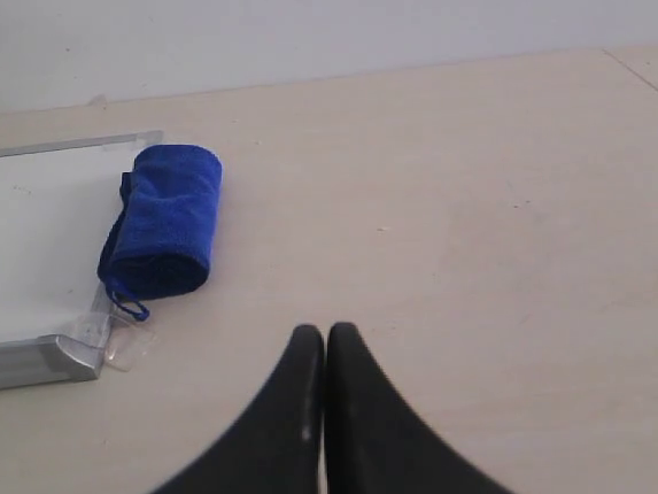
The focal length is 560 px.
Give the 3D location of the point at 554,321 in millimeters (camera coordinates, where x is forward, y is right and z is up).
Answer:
(342, 134, -44)

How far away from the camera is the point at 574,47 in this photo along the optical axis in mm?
659

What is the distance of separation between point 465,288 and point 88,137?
431 millimetres

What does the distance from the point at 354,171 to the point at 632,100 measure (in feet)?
0.943

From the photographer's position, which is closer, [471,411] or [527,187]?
[471,411]

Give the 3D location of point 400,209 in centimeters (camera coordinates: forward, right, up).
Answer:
(44.2, 5.6, 2.9)

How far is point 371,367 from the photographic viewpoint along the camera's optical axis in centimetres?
9.9

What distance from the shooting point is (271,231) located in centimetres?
43.5

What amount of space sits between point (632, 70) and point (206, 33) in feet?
1.514

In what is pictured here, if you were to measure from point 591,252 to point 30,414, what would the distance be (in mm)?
361

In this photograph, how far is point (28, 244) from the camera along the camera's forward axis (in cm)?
44.8

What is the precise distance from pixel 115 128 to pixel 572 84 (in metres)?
0.486

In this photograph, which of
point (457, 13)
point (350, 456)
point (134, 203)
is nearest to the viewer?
point (350, 456)

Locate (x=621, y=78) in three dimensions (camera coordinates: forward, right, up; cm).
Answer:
(58.7, 30.6, 17.6)

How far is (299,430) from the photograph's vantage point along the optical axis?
0.079 m

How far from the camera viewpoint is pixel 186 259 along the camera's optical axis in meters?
0.387

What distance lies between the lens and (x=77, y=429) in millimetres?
315

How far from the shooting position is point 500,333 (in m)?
0.338

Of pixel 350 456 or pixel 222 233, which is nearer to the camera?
pixel 350 456

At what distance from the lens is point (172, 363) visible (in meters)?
0.343

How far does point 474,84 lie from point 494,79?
0.025 m

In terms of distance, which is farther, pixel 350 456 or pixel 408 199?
pixel 408 199

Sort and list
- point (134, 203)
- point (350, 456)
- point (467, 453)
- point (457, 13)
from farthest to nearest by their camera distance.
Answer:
point (457, 13), point (134, 203), point (467, 453), point (350, 456)
